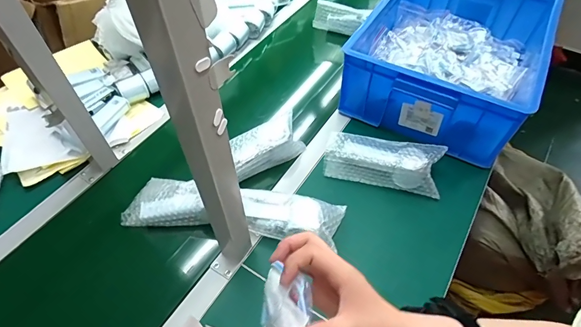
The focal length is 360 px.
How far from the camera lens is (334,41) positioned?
1033mm

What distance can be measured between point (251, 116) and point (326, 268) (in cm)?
165.7

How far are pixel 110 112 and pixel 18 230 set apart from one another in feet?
0.94

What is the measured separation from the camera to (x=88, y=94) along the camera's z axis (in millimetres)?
791

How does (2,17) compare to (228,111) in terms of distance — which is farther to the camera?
(228,111)

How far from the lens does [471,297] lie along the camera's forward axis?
1176 mm

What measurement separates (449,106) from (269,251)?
1.334 feet

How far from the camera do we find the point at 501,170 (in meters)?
1.22

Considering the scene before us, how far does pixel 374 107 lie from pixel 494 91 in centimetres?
24.3

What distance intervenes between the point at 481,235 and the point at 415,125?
1.888 feet

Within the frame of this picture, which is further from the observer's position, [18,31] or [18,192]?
[18,192]

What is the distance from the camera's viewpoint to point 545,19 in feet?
2.60

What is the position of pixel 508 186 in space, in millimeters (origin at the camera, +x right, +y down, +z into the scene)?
(711, 76, 1173)

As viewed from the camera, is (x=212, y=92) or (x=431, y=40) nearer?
(x=212, y=92)

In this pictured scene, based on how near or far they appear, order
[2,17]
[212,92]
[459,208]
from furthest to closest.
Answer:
[459,208]
[2,17]
[212,92]

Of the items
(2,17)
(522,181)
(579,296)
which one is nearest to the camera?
(2,17)

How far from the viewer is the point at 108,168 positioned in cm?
70.6

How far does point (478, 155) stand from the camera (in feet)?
2.27

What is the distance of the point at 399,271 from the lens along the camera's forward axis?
698 millimetres

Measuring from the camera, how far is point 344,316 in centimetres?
27.9

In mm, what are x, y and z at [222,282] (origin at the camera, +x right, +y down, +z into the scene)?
(-109, 191, 574)

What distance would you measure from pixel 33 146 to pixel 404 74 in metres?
0.74

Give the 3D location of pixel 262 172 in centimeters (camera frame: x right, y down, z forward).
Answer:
(-5.7, 1.9, 72.5)
